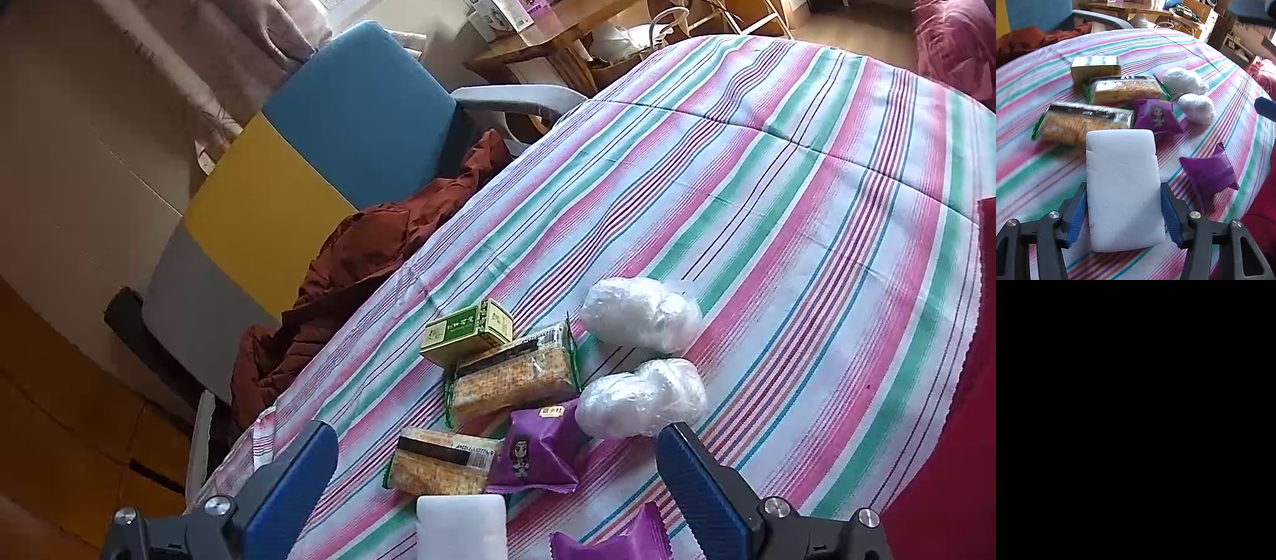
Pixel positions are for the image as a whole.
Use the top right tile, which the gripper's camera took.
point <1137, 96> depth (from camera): 18.5 centimetres.
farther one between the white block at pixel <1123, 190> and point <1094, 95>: Point <1094, 95>.
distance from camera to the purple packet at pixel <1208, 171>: 12.6 centimetres.
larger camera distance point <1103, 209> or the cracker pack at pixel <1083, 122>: The cracker pack at pixel <1083, 122>.
